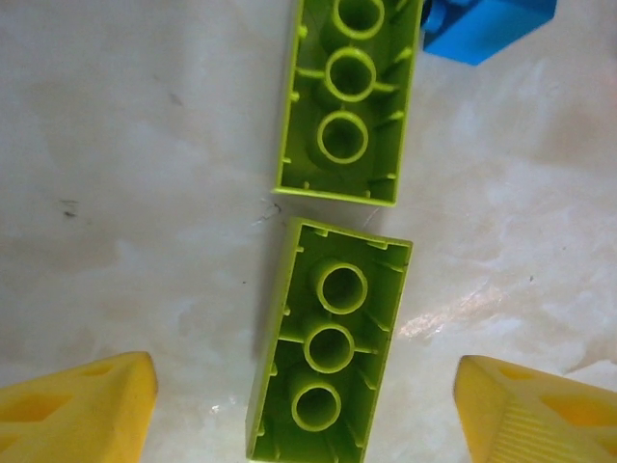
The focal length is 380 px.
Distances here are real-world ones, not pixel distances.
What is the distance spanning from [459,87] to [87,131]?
11.5 centimetres

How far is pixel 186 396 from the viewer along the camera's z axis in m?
0.115

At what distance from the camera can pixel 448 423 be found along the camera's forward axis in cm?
13.0

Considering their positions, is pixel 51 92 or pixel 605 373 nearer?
pixel 51 92

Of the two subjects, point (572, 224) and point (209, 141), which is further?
point (572, 224)

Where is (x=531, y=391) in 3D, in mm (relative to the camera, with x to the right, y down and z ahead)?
(44, 30, 71)

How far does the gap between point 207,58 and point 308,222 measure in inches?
2.30

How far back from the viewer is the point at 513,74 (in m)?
0.125

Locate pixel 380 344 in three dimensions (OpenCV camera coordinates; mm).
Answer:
(21, 30, 103)

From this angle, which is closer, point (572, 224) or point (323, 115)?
point (323, 115)

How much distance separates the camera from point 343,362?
0.099 metres

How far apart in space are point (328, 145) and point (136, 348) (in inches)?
3.26

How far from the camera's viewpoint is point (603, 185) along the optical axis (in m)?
0.133

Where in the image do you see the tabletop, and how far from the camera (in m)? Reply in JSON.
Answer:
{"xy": [115, 146], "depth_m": 0.108}

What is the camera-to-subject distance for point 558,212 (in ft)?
0.431

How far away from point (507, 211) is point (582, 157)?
34 millimetres

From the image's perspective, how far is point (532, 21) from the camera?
95mm

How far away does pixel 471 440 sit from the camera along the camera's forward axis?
8.6 cm
